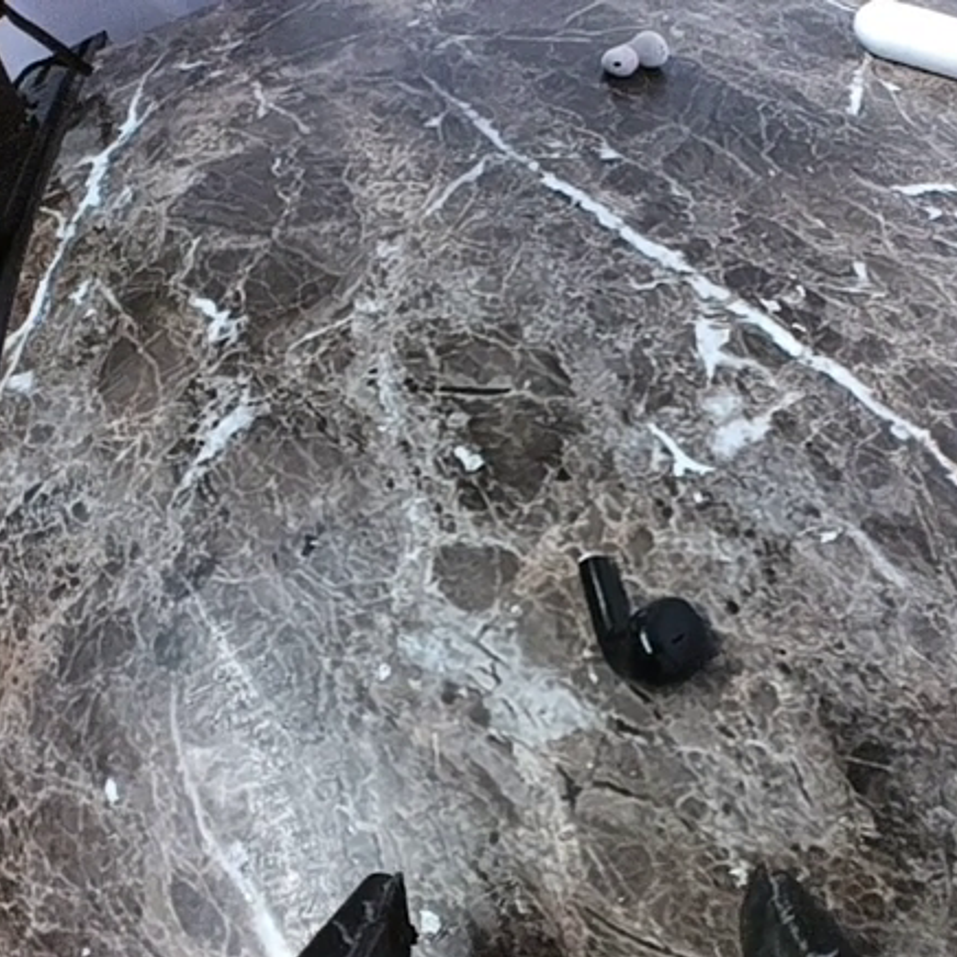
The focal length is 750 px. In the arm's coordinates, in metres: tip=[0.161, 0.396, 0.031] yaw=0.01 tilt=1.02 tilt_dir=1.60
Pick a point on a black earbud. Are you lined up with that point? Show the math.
Black earbud: at (655, 646)
Where the gripper would land if lowered straight down: (581, 919)
Offset right in the picture ≈ 0.013 m
Offset up in the picture ≈ 0.045 m
Picture right, in the arm's axes = (cos(yaw), sin(yaw)) = (cos(0.01), sin(0.01)) = (1.000, 0.010)
Picture up, in the arm's axes = (-sin(yaw), cos(yaw)) = (-0.010, 1.000)
Move = offset right × picture right + offset up × picture up = 0.013 × (1.000, 0.010) + 0.045 × (-0.010, 1.000) = (0.013, 0.045) m
New position = tip + move = (0.161, 0.396) + (0.013, 0.045) = (0.174, 0.441) m
Length of the move = √(0.013² + 0.045²) = 0.047 m
Lined up (within 0.02 m)? 0.047 ≥ 0.02, so no
